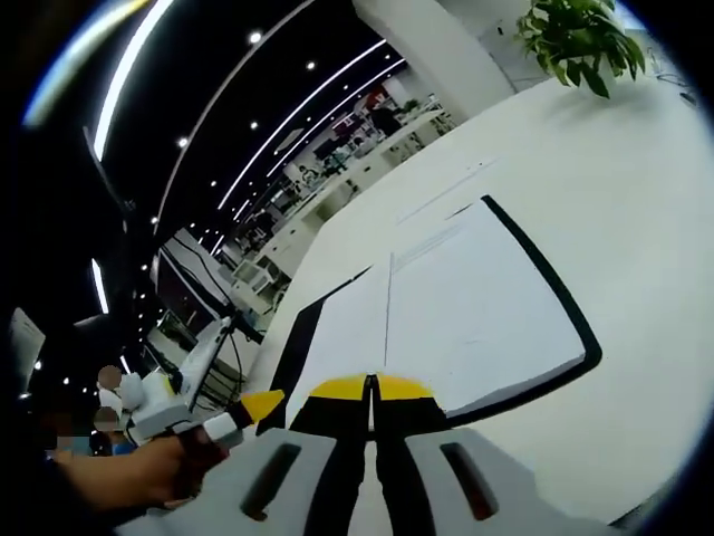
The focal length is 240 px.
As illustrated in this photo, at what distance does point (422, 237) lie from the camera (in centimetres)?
38.1

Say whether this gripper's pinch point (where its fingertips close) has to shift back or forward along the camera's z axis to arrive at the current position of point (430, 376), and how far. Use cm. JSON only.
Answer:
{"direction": "forward", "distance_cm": 7.0}

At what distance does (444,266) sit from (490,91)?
9.240 ft

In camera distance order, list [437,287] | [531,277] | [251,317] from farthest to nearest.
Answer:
[251,317] > [437,287] > [531,277]

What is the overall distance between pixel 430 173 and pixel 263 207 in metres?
5.717

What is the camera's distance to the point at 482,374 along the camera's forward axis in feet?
0.526

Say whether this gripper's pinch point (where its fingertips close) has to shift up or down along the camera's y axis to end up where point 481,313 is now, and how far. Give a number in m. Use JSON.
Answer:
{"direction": "up", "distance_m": 0.024}

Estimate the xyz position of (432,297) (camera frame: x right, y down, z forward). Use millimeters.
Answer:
(77, 28, 269)

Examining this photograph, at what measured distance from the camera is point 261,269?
10.000 ft

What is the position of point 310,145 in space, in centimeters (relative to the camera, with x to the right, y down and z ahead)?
(-145.8, -335.3, 541.9)

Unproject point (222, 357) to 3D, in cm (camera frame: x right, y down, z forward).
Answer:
(-122.5, 71.8, 164.7)

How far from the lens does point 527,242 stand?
0.224m

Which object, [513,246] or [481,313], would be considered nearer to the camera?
[481,313]

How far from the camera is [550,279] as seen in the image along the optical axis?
0.173 meters

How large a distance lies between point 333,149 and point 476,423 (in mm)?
5925

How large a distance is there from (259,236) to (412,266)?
512.2cm

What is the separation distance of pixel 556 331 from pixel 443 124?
5.056 meters

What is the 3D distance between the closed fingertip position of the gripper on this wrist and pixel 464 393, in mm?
89

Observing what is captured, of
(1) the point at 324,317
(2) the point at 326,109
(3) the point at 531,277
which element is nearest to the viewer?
(3) the point at 531,277

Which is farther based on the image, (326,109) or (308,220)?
(326,109)

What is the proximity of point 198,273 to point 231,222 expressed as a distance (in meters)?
1.923

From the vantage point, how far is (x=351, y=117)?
4.235m

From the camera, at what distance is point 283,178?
17.816ft

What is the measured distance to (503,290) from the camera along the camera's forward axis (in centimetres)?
20.1

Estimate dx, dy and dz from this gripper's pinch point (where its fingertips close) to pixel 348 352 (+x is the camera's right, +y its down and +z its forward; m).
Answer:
(-0.028, 0.047, 0.187)

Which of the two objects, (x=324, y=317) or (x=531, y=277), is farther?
(x=324, y=317)

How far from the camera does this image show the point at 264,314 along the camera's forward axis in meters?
3.454
